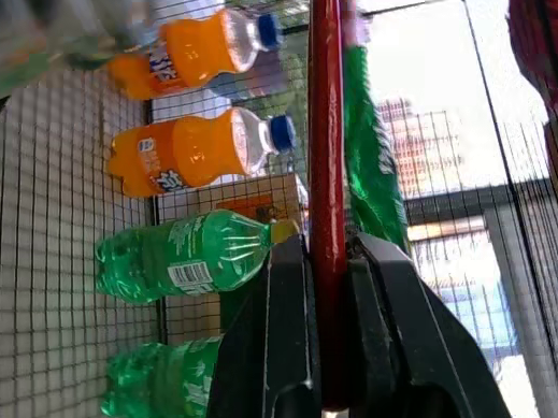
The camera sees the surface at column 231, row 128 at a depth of 339mm.
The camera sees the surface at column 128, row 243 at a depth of 319mm.
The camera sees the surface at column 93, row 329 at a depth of 310mm.
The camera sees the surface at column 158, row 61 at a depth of 367mm.
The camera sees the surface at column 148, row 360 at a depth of 317mm.
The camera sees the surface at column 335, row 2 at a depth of 95mm.
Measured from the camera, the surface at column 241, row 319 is 68mm away.
